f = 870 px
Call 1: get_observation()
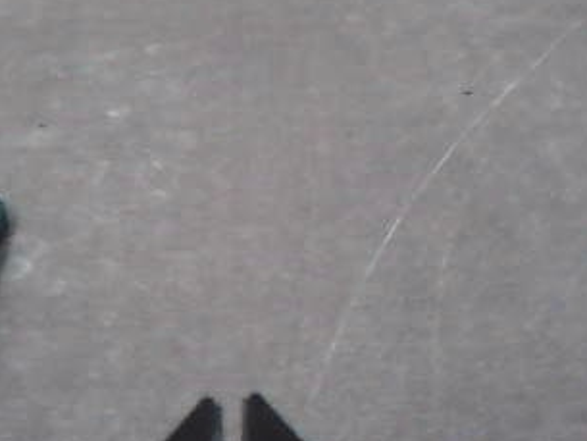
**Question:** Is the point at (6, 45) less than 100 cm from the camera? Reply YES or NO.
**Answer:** YES

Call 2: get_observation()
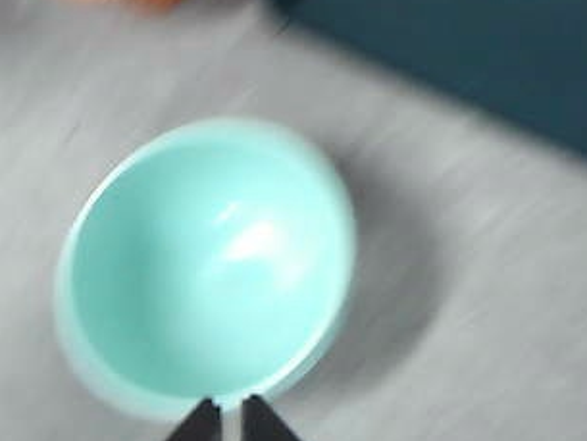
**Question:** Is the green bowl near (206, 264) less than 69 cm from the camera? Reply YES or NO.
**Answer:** YES

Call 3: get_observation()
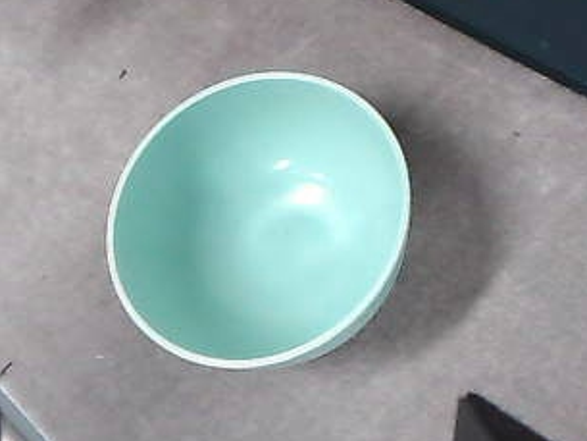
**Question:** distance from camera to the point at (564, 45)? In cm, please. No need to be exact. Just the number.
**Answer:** 37

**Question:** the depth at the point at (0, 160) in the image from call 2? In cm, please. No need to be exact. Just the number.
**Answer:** 45

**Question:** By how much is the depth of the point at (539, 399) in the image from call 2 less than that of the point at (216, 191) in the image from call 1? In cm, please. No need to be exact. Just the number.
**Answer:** 6

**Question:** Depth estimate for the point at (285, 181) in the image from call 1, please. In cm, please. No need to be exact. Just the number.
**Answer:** 39

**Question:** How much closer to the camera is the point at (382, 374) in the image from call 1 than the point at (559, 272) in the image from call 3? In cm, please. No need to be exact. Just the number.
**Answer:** 5

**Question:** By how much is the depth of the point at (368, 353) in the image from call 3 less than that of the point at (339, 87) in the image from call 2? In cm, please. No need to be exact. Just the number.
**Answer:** 6

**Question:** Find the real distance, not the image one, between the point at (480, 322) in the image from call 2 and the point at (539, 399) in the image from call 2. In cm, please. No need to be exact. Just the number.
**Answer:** 4

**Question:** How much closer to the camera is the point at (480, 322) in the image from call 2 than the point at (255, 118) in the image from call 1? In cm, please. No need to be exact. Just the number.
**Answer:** 10

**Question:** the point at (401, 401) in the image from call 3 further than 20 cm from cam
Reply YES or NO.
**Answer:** YES

